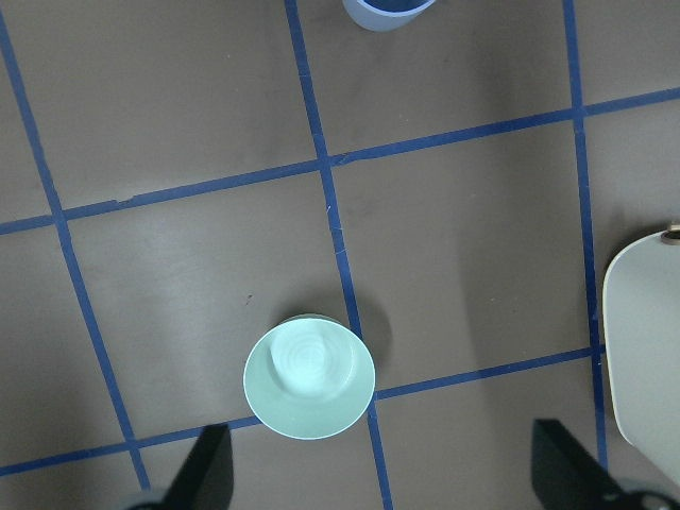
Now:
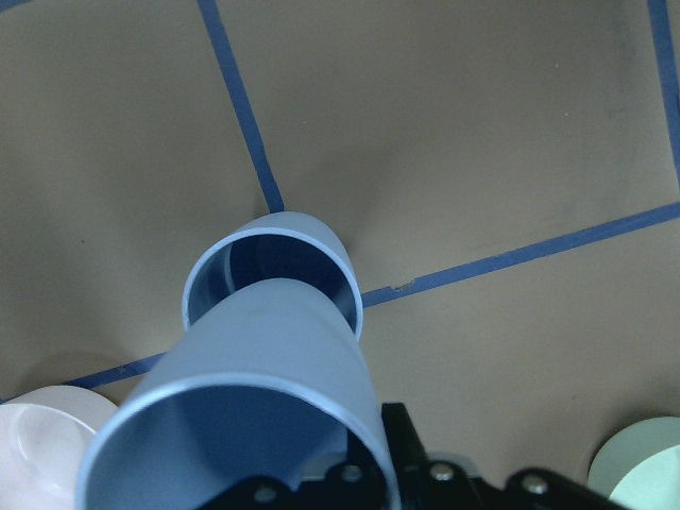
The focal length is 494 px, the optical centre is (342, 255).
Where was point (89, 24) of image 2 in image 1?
out of view
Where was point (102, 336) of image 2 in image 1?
out of view
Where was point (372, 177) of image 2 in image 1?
[101, 119]
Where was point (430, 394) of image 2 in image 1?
[146, 285]
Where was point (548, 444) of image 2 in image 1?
[233, 330]
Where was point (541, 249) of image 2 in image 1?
[222, 183]
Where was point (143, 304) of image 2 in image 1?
out of view
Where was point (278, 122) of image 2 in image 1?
[35, 72]
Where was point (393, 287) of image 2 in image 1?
[118, 201]
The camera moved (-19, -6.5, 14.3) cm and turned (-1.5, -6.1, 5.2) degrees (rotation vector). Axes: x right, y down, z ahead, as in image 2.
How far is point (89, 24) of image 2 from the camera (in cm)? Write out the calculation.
In image 1: out of view, so can't triangulate
Depth ≈ 28.4 cm
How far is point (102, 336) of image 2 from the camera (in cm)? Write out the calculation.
In image 1: out of view, so can't triangulate
Depth ≈ 33.2 cm
